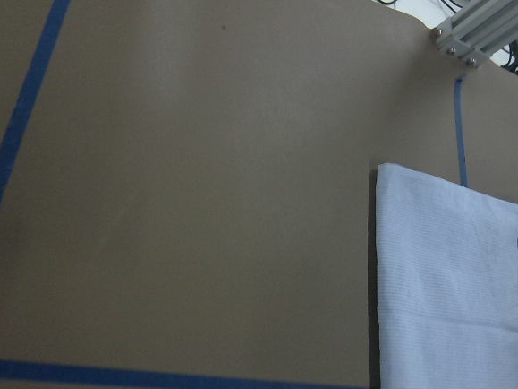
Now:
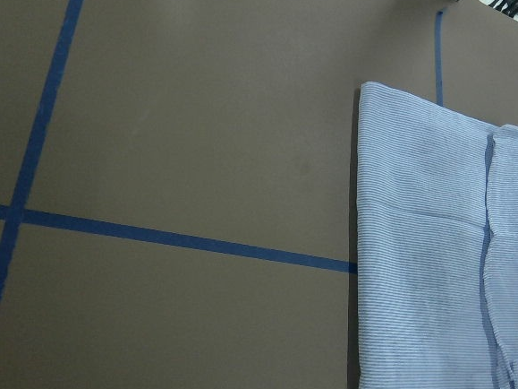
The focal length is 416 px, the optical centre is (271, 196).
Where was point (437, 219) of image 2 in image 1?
[471, 327]
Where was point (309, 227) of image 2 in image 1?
[321, 349]
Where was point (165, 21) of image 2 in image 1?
[150, 99]
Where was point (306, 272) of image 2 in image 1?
out of view
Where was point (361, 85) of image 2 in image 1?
[378, 166]
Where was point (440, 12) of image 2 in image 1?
[459, 80]
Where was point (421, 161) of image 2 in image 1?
[449, 255]
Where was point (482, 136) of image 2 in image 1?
[514, 221]
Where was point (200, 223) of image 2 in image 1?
[186, 356]
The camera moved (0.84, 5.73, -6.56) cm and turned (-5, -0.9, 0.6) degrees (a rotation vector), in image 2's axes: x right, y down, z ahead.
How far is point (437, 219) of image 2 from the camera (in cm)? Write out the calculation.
In image 1: (471, 327)
Lens distortion: small
With the camera's turn undone = (471, 327) rotated by (5, 0.9, -0.6) degrees = (476, 287)
Disparity in y = 287 − 219 = 68 px
Pixels from centre = 287 − 196 = 91 px
Depth = (focal length × move down − pixels from centre × move ahead) ÷ disparity = (416 × 5.73 − 91 × (-6.56)) ÷ 68 = (2383.68 − (-596.96)) ÷ 68 = 2980.64 ÷ 68 = 43.8 cm
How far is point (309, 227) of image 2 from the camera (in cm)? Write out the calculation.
In image 1: (321, 349)
Lens distortion: small
With the camera's turn undone = (321, 349) rotated by (5, 0.9, -0.6) degrees = (328, 309)
Disparity in y = 309 − 227 = 82 px
Pixels from centre = 309 − 196 = 113 px
Depth = (focal length × move down − pixels from centre × move ahead) ÷ disparity = (416 × 5.73 − 113 × (-6.56)) ÷ 82 = (2383.68 − (-741.28)) ÷ 82 = 3124.96 ÷ 82 = 38.1 cm
